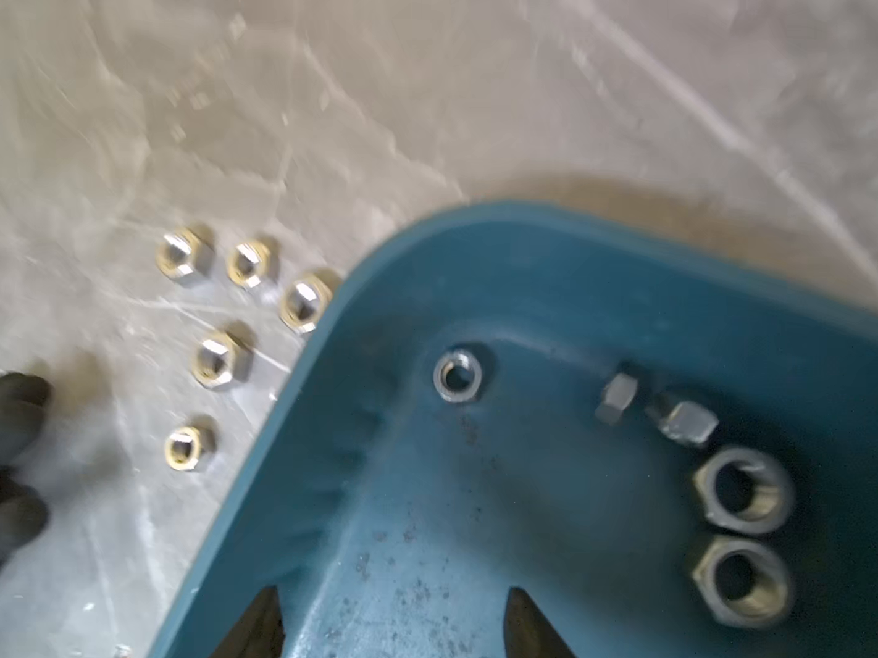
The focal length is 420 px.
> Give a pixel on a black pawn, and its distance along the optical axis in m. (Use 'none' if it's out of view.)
none
